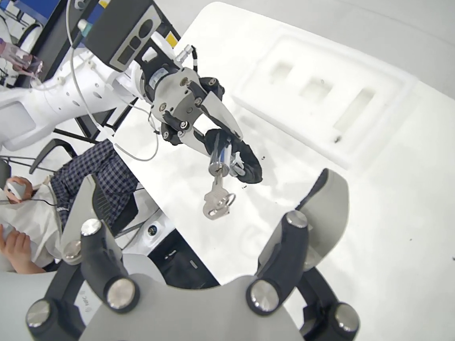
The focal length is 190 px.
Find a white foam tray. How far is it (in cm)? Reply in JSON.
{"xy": [332, 96], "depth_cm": 37.3}
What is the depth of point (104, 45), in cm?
15.9
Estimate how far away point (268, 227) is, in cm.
42.1
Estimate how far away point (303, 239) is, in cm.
7.0
